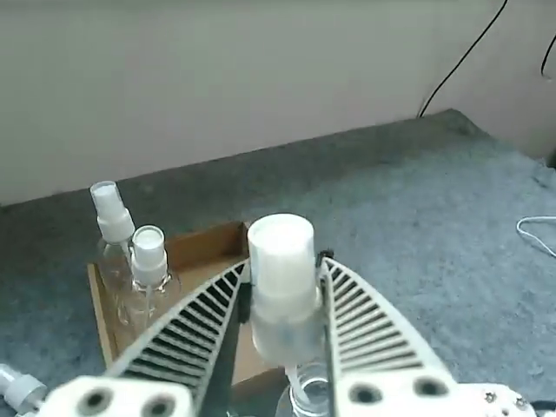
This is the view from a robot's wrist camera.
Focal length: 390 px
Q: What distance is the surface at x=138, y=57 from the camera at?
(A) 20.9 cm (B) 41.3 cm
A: (B)
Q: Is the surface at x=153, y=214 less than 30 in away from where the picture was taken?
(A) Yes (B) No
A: (A)
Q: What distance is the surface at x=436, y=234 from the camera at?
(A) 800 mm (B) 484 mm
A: (B)
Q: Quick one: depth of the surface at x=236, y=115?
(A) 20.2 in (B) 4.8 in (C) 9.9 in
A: (A)
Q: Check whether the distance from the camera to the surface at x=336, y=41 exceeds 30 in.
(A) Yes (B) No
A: (B)
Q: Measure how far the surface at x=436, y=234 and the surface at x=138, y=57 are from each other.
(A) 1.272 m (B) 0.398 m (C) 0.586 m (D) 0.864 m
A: (B)
